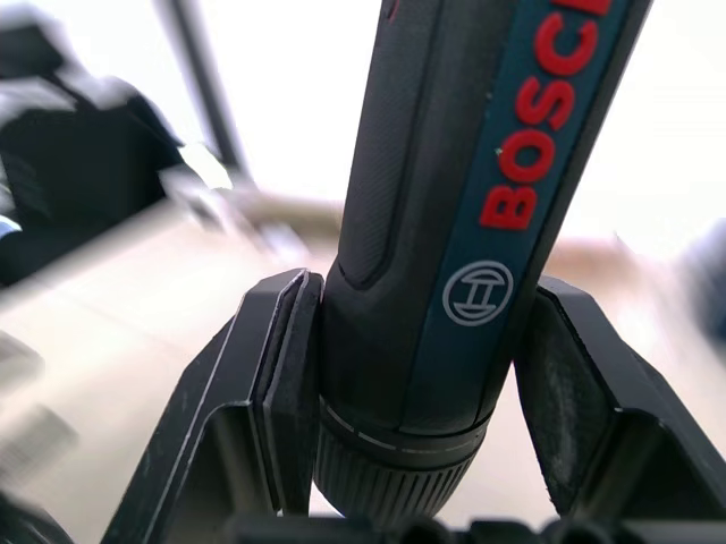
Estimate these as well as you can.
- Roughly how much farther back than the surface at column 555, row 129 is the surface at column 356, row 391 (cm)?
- 2.1 cm
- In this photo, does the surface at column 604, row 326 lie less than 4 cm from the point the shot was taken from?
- no
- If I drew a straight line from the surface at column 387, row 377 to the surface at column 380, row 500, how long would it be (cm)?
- 3.1 cm
